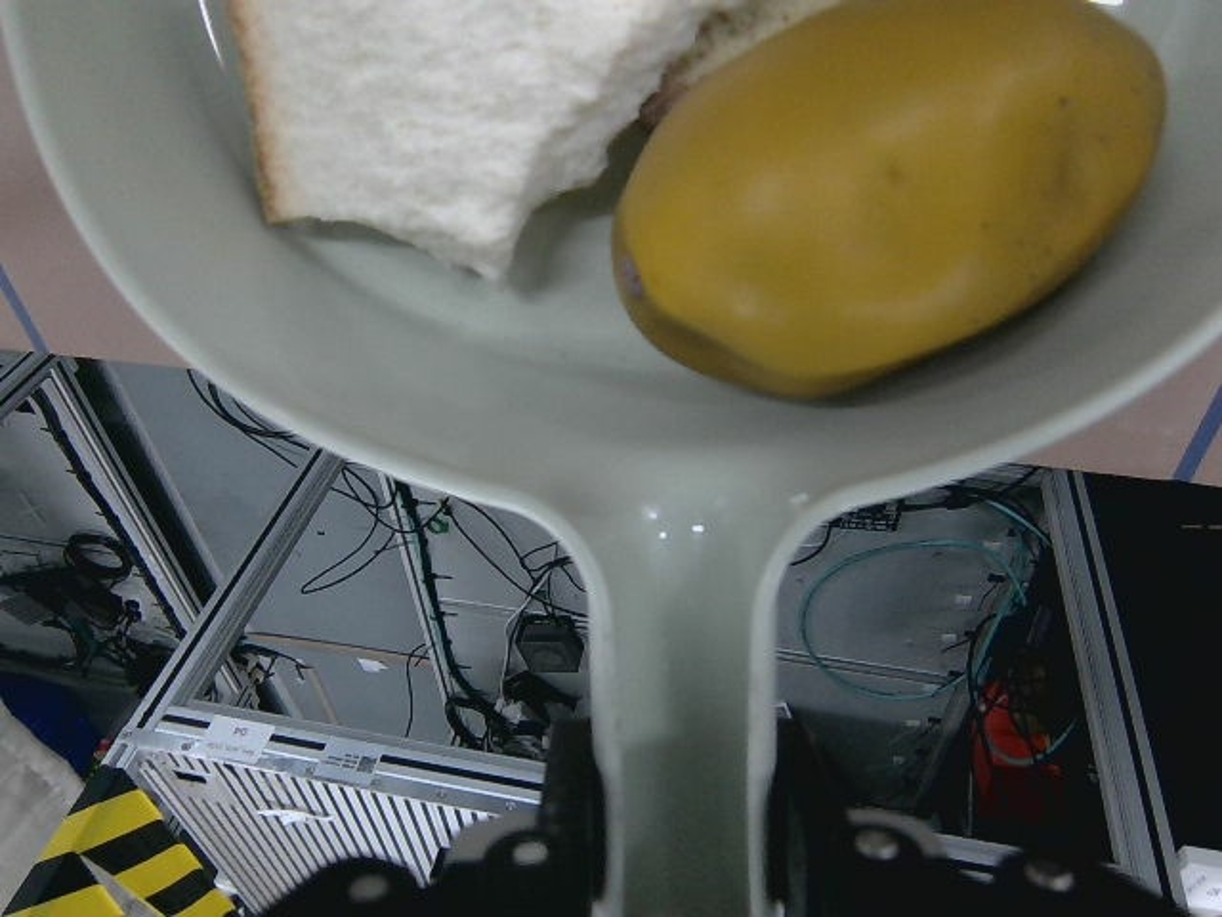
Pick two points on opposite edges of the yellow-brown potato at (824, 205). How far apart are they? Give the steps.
Actual size ≈ 9.0 cm
Edge pixels: (622, 291), (1160, 64)
Size in the image = √((1160 − 622)² + (291 − 64)²) = 584 px
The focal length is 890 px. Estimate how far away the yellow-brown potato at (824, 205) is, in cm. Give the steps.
Distance = focal length × actual size ÷ size in the image = 890 × 9.0 ÷ 584 = 13.7 cm
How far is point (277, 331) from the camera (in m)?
0.155
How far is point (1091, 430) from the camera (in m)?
0.475
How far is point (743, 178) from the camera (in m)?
0.132
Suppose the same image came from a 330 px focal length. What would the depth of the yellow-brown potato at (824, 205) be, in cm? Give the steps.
Distance = focal length × actual size ÷ size in the image = 330 × 9.0 ÷ 584 = 5.1 cm
